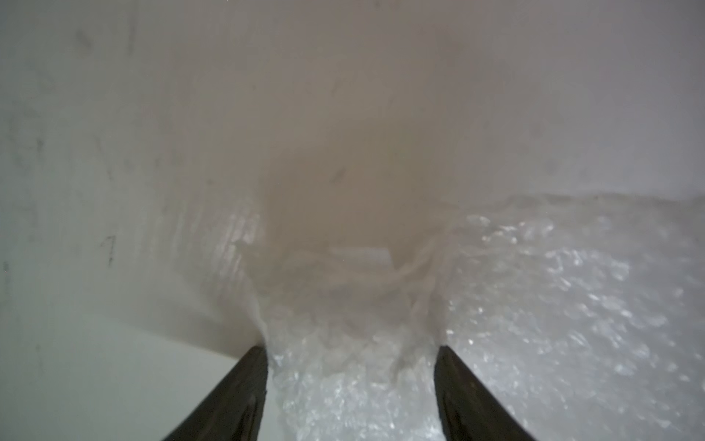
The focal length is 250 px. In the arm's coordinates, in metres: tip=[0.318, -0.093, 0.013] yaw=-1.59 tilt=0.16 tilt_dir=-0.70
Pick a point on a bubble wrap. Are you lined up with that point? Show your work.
Bubble wrap: at (608, 302)
Where the gripper would land: (351, 358)
Gap right in the picture: about 0.093 m
Gap up in the picture: about 0.022 m
Picture right, in the arm's axes = (cos(yaw), sin(yaw)) = (cos(-1.59), sin(-1.59)) = (-0.019, -1.000)
Picture up, in the arm's axes = (-sin(yaw), cos(yaw)) = (1.000, -0.019)
Move = gap right * picture right + gap up * picture up = 0.093 * (-0.019, -1.000) + 0.022 * (1.000, -0.019) = (0.020, -0.093) m
Goal = tip + move = (0.318, -0.093) + (0.020, -0.093) = (0.338, -0.186) m
Distance to move = sqrt(0.020^2 + (-0.093)^2) = 0.095 m
Lined up (within 0.02 m)? 0.095 >= 0.02, so no
